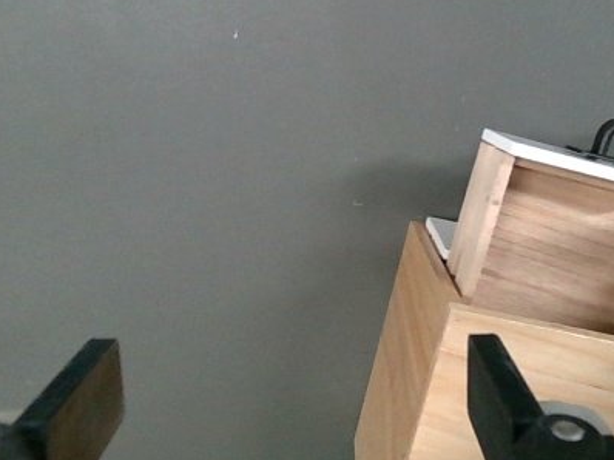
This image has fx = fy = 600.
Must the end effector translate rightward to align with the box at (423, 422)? yes
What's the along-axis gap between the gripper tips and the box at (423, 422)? approx. 9.5 in
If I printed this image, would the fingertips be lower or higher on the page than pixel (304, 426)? higher
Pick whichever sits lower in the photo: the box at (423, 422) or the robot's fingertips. the box at (423, 422)
